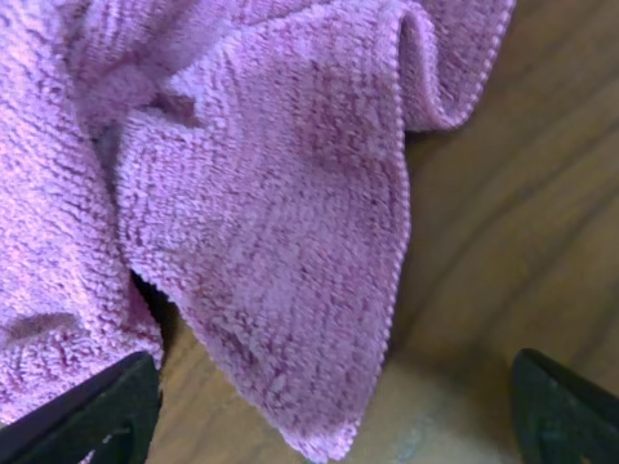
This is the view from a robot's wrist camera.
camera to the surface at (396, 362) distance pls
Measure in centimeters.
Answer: About 10.7 centimeters.
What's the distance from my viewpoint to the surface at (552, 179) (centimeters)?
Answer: About 9.4 centimeters.
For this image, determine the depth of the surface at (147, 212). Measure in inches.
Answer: About 4.7 inches.
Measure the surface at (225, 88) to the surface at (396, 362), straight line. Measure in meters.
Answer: About 0.088 meters.
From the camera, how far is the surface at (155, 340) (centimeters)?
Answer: About 13.8 centimeters.
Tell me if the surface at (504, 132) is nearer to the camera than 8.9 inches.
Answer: Yes.
